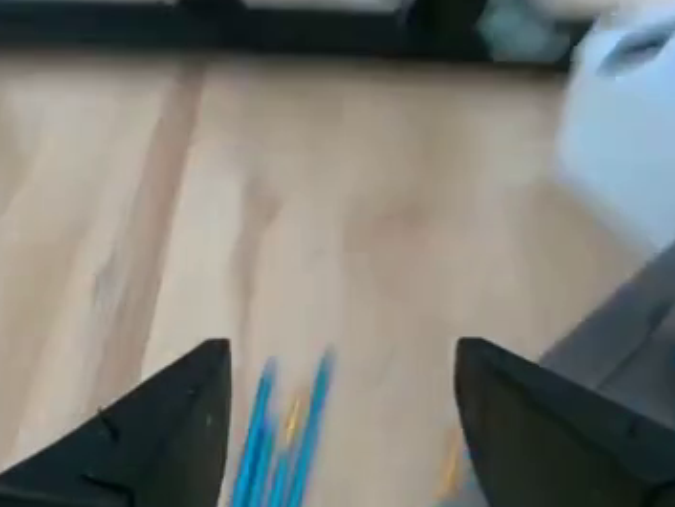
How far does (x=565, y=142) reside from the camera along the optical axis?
1.241ft

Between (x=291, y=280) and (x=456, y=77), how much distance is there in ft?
0.772

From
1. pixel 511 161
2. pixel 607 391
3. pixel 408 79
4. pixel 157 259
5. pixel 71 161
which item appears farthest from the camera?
pixel 408 79

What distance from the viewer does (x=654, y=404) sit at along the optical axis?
0.286m

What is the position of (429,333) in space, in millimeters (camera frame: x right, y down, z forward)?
(44, 39, 303)

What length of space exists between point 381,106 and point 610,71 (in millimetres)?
149

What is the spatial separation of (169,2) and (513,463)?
1.553ft

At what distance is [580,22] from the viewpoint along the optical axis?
51.4 cm

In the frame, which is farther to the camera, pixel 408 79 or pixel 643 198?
pixel 408 79

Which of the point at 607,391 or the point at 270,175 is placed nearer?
the point at 607,391

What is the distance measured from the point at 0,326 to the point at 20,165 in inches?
4.86

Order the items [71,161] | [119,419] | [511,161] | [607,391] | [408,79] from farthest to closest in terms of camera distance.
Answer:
[408,79] > [511,161] > [71,161] > [607,391] > [119,419]

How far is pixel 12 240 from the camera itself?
318mm

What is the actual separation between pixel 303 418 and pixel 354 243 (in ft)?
0.359

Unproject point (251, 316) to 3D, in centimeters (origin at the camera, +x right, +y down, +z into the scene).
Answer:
(-4.3, 3.1, 30.0)

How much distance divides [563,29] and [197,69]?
0.918ft

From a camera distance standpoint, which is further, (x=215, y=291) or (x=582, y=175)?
(x=582, y=175)

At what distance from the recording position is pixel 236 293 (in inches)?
12.13

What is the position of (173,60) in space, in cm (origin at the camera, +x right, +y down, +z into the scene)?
(-12.4, -14.5, 45.3)

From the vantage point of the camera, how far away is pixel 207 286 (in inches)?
12.21

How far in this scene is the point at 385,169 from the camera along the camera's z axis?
0.387 meters

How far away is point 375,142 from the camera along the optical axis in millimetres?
404

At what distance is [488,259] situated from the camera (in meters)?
0.342
